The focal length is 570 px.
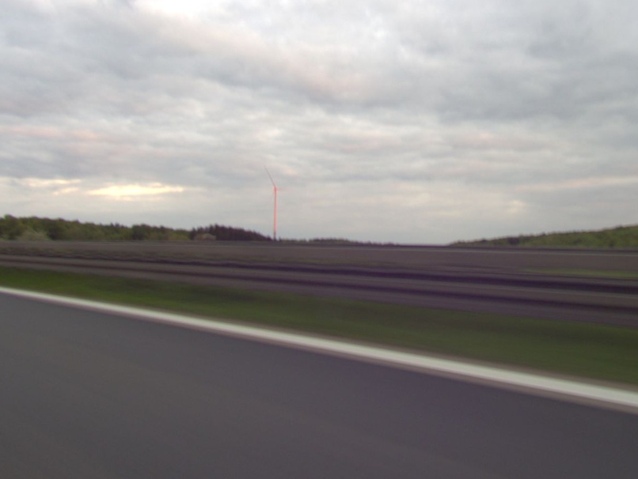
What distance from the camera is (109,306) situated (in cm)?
1186

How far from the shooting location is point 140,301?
1175 cm

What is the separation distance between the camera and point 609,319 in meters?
5.50

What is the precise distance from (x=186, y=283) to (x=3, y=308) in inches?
156

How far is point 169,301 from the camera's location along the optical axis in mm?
11726

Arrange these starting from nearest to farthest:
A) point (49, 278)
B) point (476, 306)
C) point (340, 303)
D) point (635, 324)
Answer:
point (635, 324), point (476, 306), point (340, 303), point (49, 278)

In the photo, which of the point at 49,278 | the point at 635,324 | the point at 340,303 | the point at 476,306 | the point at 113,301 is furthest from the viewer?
the point at 49,278

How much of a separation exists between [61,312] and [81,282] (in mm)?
4348

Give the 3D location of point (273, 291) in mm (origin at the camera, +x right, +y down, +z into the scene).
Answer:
(-703, 811, 9402)

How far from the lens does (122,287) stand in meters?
13.6

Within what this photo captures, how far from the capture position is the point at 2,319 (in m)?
10.8

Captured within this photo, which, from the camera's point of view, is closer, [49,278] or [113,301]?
[113,301]

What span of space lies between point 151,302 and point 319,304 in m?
3.92

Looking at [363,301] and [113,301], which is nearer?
[363,301]

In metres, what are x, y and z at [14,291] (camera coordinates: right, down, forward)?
(-7.86, 1.30, 15.95)

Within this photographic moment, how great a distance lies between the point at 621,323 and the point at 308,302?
218 inches

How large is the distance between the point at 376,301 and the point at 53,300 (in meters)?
8.81

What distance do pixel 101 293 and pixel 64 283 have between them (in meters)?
2.84

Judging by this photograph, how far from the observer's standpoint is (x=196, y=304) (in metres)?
11.0

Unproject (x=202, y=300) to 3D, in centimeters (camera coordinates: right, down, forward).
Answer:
(-218, 112, 1132)

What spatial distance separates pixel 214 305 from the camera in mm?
10706

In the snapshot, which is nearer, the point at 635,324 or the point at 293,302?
the point at 635,324

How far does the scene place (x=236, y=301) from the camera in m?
10.8
